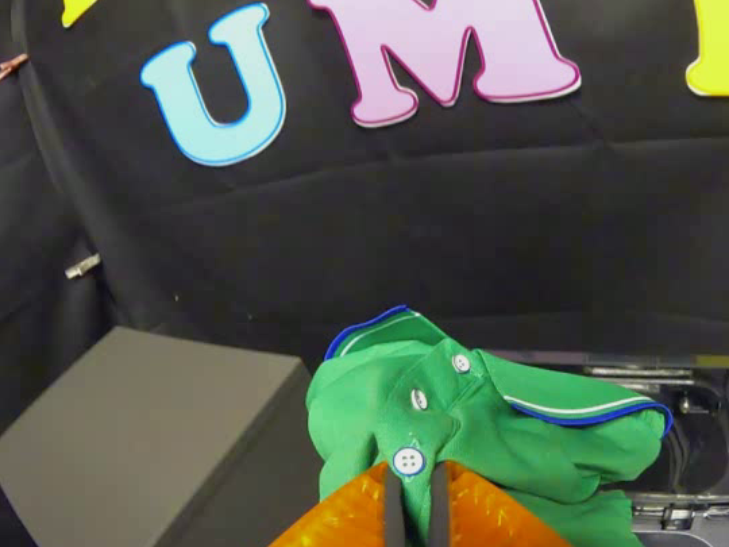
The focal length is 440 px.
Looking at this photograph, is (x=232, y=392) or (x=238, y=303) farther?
(x=238, y=303)

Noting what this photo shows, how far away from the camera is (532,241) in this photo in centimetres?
72.0

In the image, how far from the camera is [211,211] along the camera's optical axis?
0.937 meters

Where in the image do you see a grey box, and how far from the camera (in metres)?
[154,451], 0.321 metres

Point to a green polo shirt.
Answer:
(477, 423)

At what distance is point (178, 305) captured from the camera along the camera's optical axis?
3.939 feet

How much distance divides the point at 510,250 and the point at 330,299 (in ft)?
1.373

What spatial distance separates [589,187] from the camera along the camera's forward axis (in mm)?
625

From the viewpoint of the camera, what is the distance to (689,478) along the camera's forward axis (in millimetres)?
283

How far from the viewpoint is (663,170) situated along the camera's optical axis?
21.89 inches

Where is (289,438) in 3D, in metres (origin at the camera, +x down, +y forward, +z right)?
(0.165, 0.363, -0.070)

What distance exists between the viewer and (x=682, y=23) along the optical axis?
1.327 ft

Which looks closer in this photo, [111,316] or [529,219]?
[529,219]

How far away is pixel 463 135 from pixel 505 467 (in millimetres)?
630

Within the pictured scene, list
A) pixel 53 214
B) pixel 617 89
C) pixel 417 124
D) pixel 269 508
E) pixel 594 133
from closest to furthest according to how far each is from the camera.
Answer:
pixel 269 508 → pixel 617 89 → pixel 594 133 → pixel 417 124 → pixel 53 214

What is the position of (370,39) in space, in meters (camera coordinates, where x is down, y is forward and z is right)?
(-0.420, 0.606, -0.003)

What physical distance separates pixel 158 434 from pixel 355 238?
58.8 cm

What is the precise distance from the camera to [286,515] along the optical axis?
0.342 meters

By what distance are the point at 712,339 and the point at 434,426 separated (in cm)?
86.3
